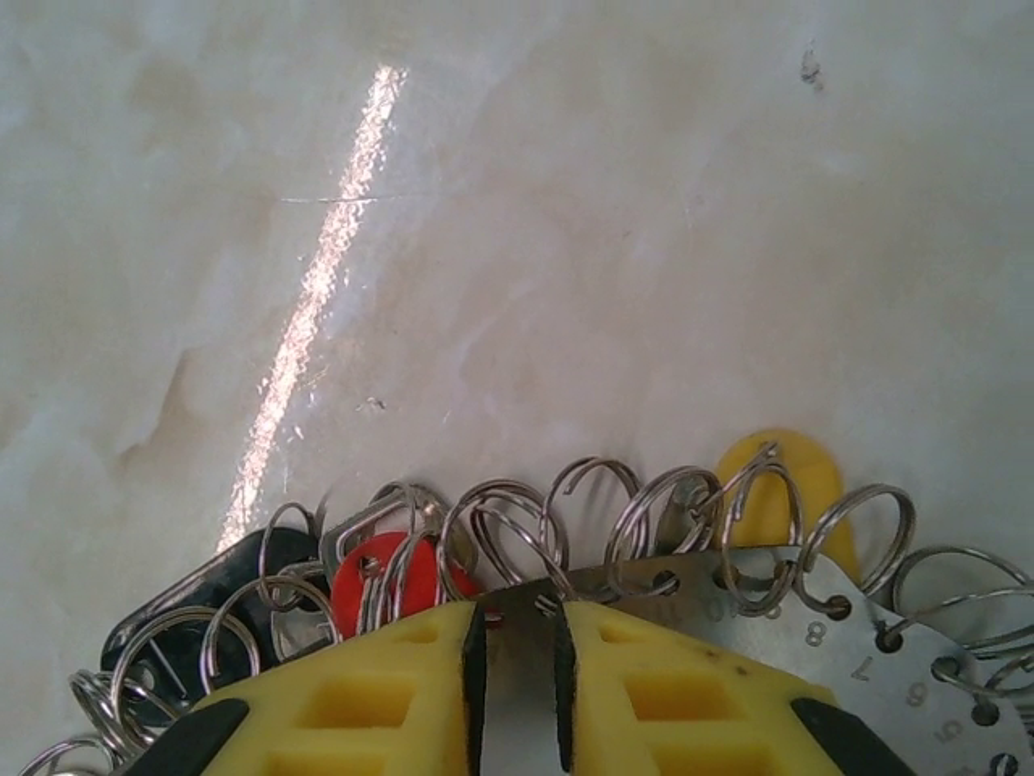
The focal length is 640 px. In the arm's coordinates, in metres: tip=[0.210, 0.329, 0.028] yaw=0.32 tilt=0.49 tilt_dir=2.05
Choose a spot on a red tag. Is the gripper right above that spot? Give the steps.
Red tag: at (424, 569)
Going straight down, the gripper lands at: (527, 607)
Gap right in the image ≈ -0.018 m
Gap up in the image ≈ 0.006 m
Image right, in the arm's axes = (cos(yaw), sin(yaw)) = (cos(0.32), sin(0.32)) = (0.949, 0.315)
Image up, in the arm's axes = (-sin(yaw), cos(yaw)) = (-0.315, 0.949)
Move = gap right × image right + gap up × image up = -0.018 × (0.949, 0.315) + 0.006 × (-0.315, 0.949) = (-0.019, 0.000) m
New position = tip + move = (0.210, 0.329) + (-0.019, 0.000) = (0.191, 0.329) m
Distance to move = √((-0.019)² + 0.000²) = 0.019 m
Lined up (within 0.02 m)? 0.019 < 0.02, so yes
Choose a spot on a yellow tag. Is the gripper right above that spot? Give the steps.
Yellow tag: at (790, 461)
Going straight down, the gripper lands at: (527, 607)
Gap right in the image ≈ 0.044 m
Gap up in the image ≈ 0.024 m
Image right, in the arm's axes = (cos(yaw), sin(yaw)) = (cos(0.32), sin(0.32)) = (0.949, 0.315)
Image up, in the arm's axes = (-sin(yaw), cos(yaw)) = (-0.315, 0.949)
Move = gap right × image right + gap up × image up = 0.044 × (0.949, 0.315) + 0.024 × (-0.315, 0.949) = (0.034, 0.037) m
New position = tip + move = (0.210, 0.329) + (0.034, 0.037) = (0.244, 0.366) m
Distance to move = √(0.034² + 0.037²) = 0.050 m
Lined up (within 0.02 m)? 0.050 ≥ 0.02, so no
